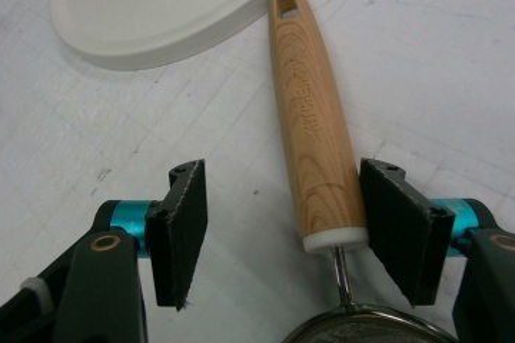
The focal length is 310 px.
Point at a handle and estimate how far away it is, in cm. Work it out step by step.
Pixel: (321, 163)
Endpoints: (282, 129), (343, 119)
Size in pixels = sqrt((343 - 282)**2 + (129 - 119)**2) = 62 px
Physical size ~ 2.2 cm
Distance from the camera = focal length * physical size / size in pixels = 310 * 2.2 / 62 = 11.0 cm
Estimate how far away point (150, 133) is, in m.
0.154
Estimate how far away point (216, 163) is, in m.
0.134
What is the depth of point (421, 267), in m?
0.066
